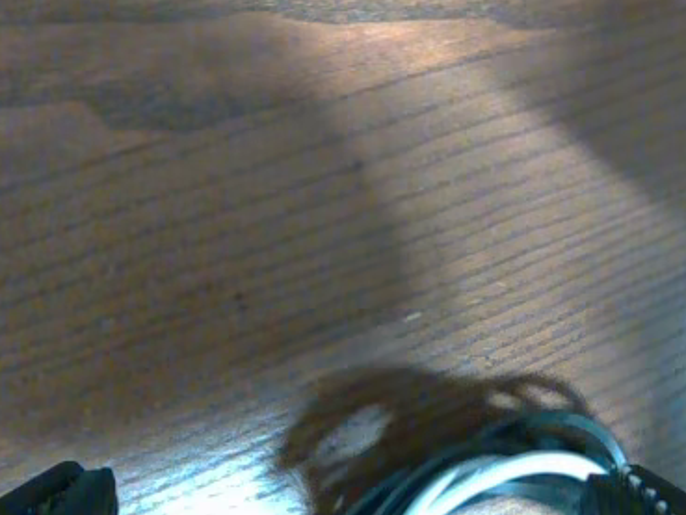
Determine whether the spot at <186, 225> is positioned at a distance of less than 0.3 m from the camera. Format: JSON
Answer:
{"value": true}
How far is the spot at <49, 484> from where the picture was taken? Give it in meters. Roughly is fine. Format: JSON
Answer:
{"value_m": 0.08}
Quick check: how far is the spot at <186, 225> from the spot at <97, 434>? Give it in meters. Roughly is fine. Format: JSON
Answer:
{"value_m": 0.04}
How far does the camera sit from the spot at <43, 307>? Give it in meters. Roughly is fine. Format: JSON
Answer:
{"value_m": 0.12}
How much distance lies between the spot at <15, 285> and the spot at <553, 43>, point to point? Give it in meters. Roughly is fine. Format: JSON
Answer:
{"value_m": 0.13}
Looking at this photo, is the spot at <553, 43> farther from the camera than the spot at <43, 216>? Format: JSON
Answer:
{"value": true}
